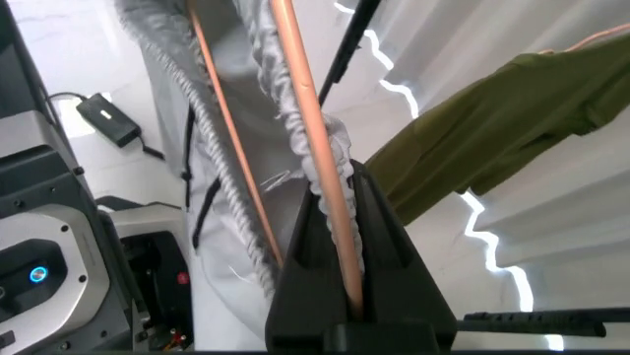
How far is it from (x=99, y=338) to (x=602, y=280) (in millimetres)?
1429

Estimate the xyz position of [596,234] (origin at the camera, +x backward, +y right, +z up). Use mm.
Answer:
(-1022, 929, -184)

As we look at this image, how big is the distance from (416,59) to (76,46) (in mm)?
1424

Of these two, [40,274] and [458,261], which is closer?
[40,274]

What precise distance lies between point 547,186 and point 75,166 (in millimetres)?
1367

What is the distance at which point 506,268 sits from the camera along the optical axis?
1.347m

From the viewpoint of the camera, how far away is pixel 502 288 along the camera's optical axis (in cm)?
133.1

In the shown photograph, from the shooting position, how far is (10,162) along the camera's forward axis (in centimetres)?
34.5

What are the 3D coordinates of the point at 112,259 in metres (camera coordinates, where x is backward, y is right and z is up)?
(-0.366, -0.235, -0.095)

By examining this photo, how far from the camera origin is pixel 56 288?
1.069 feet

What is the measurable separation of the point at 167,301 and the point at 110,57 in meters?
0.992

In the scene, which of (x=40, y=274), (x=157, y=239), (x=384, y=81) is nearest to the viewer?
(x=40, y=274)

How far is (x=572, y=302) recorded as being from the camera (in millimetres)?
1174

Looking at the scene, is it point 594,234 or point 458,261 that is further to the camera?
point 458,261

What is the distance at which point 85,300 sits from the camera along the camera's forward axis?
32.3 centimetres

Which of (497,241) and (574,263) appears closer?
(574,263)

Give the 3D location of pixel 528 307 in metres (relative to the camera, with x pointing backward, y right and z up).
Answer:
(-1.297, 0.894, -0.536)

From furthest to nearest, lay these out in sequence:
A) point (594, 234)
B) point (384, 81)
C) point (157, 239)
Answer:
1. point (384, 81)
2. point (594, 234)
3. point (157, 239)

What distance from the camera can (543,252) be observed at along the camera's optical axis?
3.923 ft

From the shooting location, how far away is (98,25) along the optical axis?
1.264 m

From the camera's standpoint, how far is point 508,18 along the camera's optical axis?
107.0 cm

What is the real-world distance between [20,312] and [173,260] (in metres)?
0.506

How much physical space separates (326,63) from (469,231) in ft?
3.365
